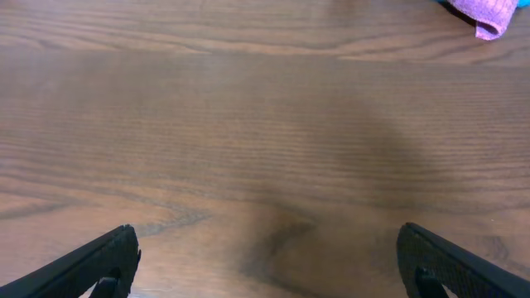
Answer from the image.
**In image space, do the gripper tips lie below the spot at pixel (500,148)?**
Yes.

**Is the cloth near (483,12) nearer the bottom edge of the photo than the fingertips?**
No.

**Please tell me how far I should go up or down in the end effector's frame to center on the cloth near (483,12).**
It's 8.5 cm up in the gripper's frame.

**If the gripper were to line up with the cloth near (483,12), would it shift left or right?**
That's right.

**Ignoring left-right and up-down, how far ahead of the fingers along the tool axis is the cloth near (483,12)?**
25.9 cm forward.

